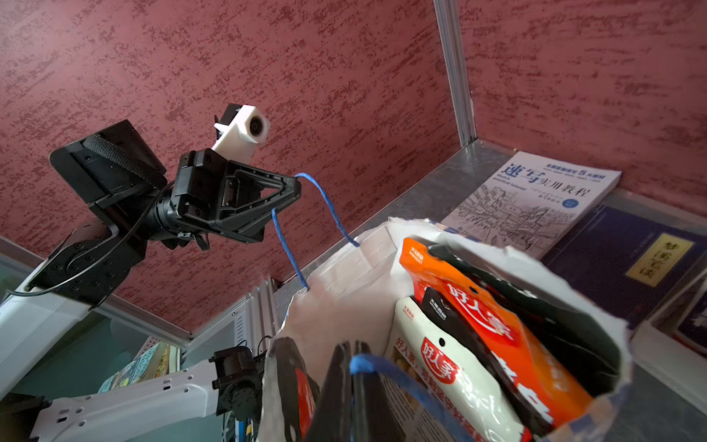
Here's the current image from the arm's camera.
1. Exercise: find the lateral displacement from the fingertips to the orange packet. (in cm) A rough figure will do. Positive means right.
12
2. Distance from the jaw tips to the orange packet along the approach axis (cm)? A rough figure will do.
7
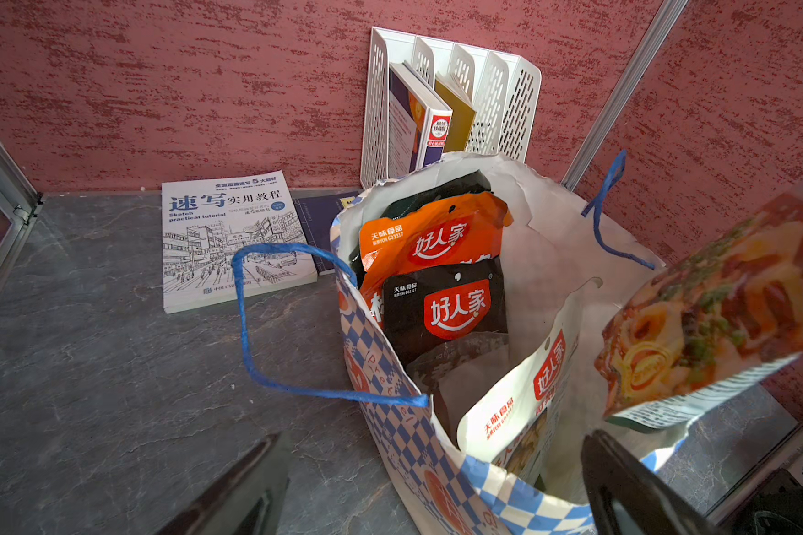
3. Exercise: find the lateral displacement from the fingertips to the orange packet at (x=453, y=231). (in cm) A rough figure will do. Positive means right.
2
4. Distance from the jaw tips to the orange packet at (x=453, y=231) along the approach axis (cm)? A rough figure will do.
23
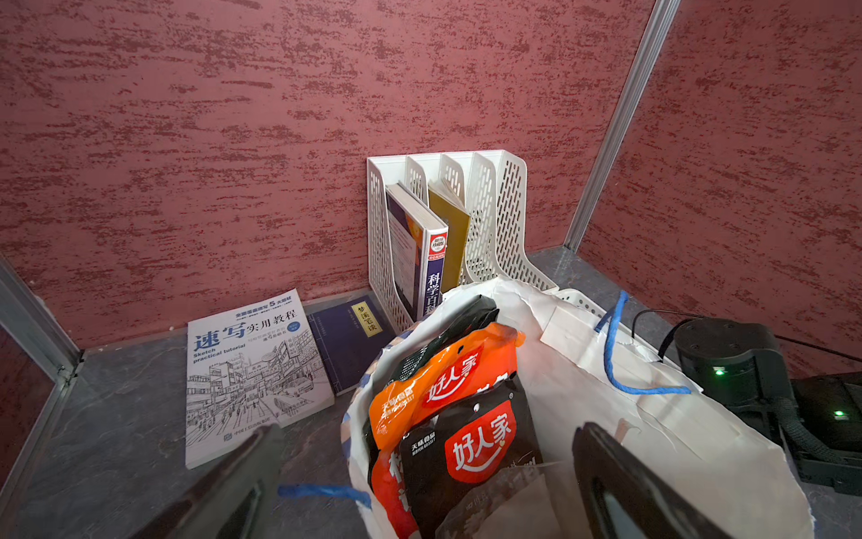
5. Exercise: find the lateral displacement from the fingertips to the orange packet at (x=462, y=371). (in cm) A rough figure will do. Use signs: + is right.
3
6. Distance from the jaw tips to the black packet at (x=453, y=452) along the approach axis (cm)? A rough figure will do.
12
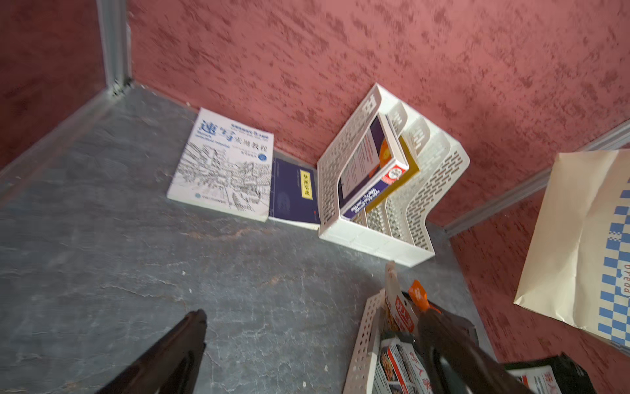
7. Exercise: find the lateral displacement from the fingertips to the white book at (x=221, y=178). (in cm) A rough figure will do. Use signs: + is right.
-19
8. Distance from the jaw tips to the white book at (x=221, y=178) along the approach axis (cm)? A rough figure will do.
38
